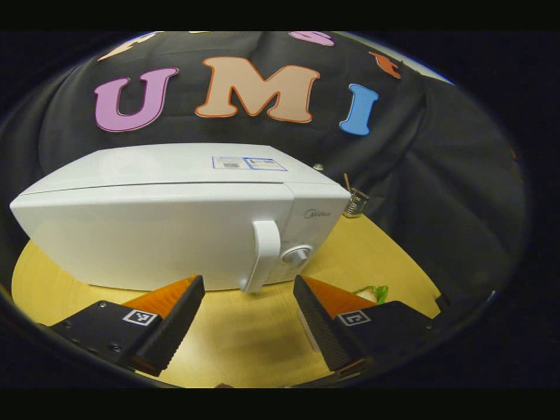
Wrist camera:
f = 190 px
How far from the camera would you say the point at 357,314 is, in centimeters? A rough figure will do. Around 8 centimeters
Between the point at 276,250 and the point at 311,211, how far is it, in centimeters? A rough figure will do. Around 6 centimeters
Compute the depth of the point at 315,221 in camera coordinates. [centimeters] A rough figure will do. Around 22 centimeters
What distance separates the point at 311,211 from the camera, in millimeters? Around 208 millimeters
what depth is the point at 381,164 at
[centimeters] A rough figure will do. Around 80 centimeters
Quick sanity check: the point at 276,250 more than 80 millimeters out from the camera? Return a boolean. True
